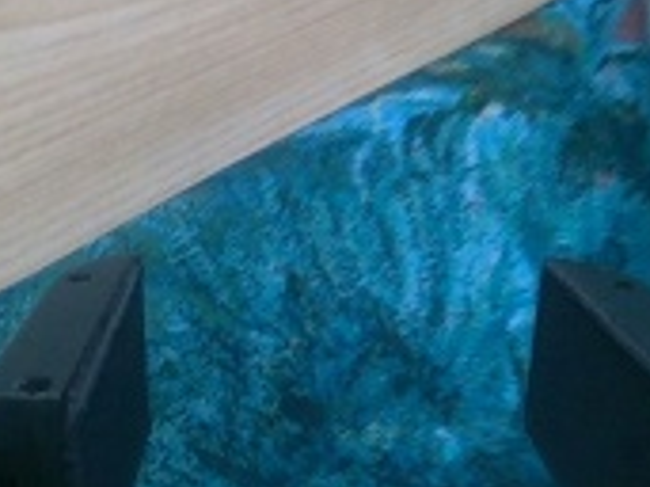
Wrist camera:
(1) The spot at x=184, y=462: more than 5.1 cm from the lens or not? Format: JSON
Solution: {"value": true}
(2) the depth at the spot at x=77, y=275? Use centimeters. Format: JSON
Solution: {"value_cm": 9.4}
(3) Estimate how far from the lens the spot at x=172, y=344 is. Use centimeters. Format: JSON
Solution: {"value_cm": 10.8}
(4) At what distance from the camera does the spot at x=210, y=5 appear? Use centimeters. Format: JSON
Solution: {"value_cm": 19.1}
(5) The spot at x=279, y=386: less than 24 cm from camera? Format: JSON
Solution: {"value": true}
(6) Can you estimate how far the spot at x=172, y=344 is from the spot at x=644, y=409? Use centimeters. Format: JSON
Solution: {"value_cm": 5.9}
